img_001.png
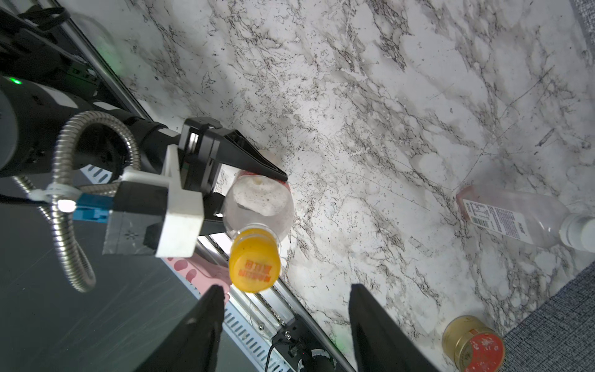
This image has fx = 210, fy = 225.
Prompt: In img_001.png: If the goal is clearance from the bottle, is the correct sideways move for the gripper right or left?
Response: Left.

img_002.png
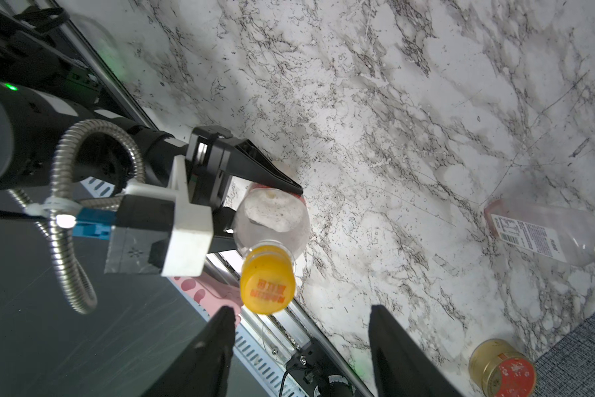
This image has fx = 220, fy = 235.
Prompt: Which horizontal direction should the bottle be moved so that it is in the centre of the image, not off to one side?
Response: Left.

